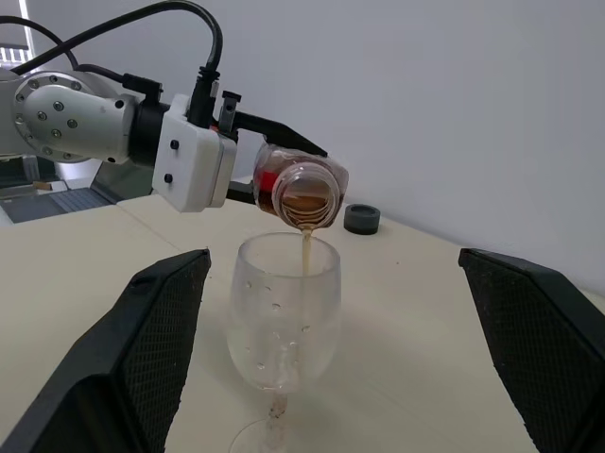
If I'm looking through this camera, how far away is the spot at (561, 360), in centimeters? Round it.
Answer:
6 cm
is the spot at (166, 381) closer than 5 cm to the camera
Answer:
no
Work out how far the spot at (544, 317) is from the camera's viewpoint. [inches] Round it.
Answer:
3 in
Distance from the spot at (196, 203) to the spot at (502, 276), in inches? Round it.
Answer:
7 in
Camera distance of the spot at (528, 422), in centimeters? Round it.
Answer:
7 cm
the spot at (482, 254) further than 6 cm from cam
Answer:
yes
